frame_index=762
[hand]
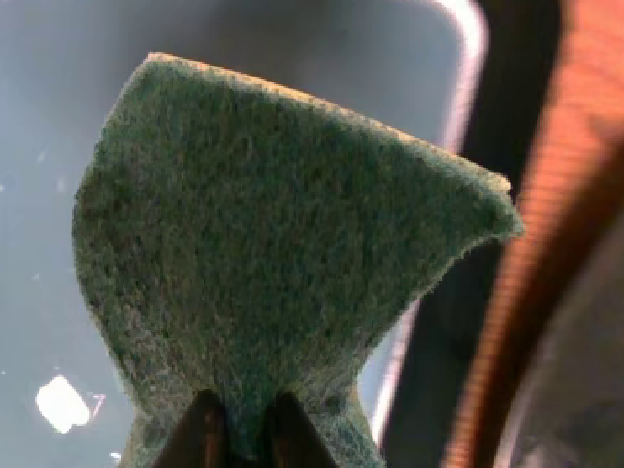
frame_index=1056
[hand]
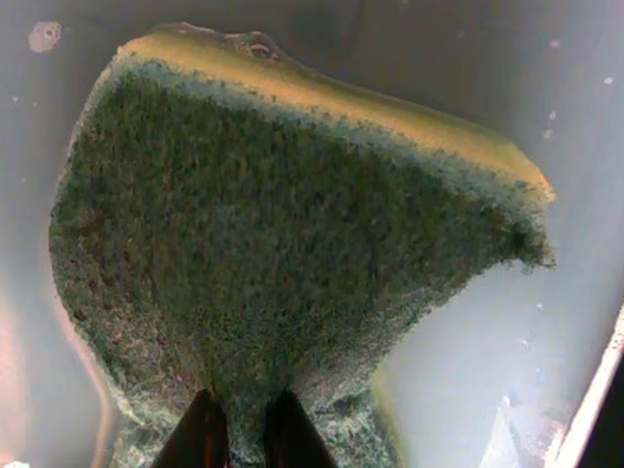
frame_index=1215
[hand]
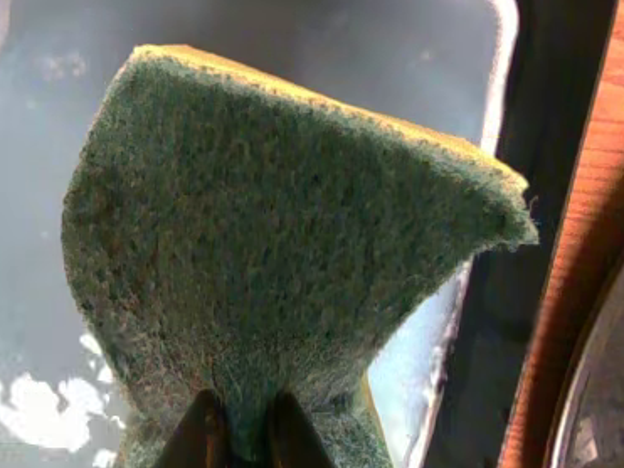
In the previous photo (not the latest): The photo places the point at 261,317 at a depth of 0.09 meters.
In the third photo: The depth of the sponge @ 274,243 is 0.09 meters.
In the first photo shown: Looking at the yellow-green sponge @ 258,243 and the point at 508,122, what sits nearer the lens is the yellow-green sponge @ 258,243.
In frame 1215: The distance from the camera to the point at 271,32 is 0.17 meters.
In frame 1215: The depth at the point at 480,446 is 0.19 meters.
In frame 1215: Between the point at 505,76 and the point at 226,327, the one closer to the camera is the point at 226,327.
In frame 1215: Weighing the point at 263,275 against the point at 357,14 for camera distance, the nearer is the point at 263,275.
